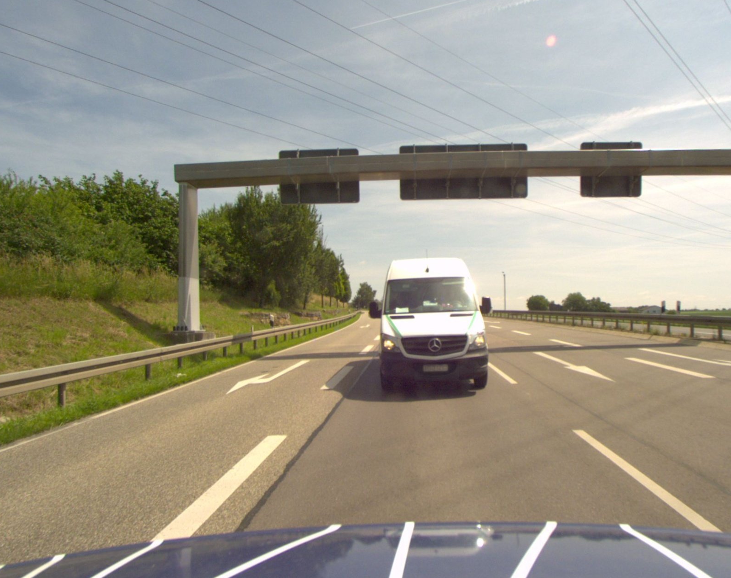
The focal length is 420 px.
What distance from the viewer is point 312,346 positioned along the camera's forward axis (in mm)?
18536

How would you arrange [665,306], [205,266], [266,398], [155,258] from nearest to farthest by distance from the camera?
[266,398], [665,306], [155,258], [205,266]

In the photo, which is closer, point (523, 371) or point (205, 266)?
point (523, 371)

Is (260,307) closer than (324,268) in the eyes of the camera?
Yes

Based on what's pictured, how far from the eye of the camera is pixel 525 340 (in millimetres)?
17106

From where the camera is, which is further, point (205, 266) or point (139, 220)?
point (205, 266)

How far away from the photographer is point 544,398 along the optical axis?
689cm

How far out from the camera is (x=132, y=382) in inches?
427

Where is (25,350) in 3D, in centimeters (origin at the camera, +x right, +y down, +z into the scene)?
(-751, 141, 1027)

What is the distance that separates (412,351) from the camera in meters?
6.72

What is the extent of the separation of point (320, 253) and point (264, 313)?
13.4 meters

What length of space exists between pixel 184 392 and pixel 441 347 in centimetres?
583

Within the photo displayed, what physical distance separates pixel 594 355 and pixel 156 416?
11.2 m

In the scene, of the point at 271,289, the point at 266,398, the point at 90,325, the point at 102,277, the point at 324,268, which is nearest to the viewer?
the point at 266,398

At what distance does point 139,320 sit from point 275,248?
12658 millimetres

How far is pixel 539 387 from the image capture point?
7777mm

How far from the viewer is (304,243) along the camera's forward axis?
89.7ft

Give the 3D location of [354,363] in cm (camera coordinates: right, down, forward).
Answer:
(-21, 223, 1239)

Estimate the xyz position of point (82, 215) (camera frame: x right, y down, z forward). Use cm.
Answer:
(-1172, -300, 1940)

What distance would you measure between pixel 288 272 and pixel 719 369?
74.7 ft

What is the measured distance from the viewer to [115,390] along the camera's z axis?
10304 millimetres

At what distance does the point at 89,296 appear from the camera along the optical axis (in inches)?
571

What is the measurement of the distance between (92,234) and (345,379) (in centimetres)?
1327
